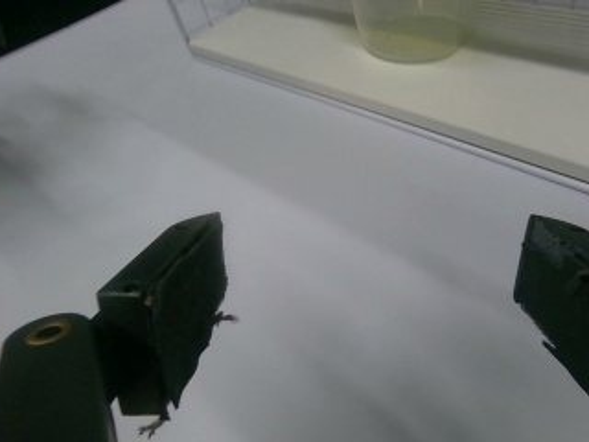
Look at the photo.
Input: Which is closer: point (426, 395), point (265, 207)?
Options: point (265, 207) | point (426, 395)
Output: point (426, 395)
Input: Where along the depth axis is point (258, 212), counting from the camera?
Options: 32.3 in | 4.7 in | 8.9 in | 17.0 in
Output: 8.9 in
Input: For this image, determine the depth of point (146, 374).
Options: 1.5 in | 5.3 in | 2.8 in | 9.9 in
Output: 2.8 in
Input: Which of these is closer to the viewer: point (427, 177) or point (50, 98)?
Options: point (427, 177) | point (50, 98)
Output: point (427, 177)
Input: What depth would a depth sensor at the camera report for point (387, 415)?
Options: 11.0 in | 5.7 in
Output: 5.7 in
